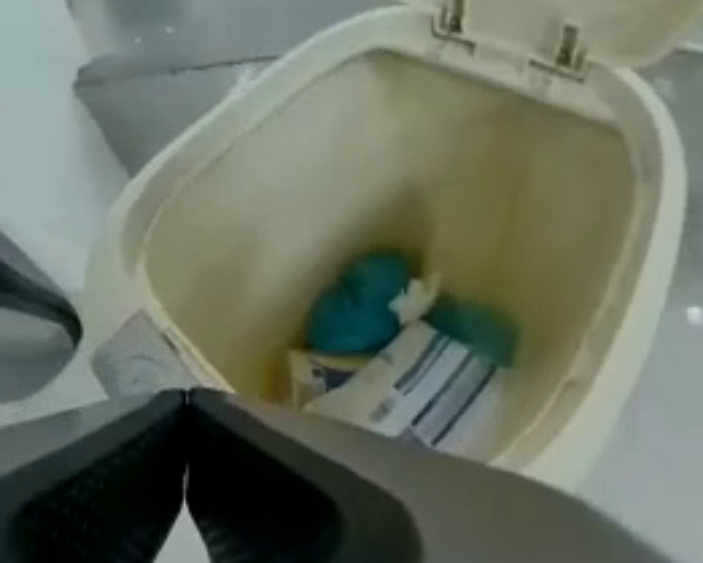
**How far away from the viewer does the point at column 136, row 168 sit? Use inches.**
It's about 21.4 inches away.

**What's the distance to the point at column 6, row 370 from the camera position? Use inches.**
I'd estimate 3.2 inches.

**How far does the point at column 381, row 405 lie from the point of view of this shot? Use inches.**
About 14.7 inches.

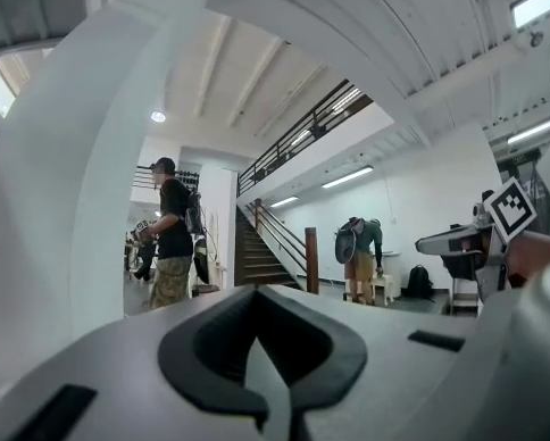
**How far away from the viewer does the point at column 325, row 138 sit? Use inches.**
It's about 111.8 inches away.

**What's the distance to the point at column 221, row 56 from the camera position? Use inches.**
I'd estimate 137.2 inches.

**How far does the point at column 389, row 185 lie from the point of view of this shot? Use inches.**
About 123.8 inches.

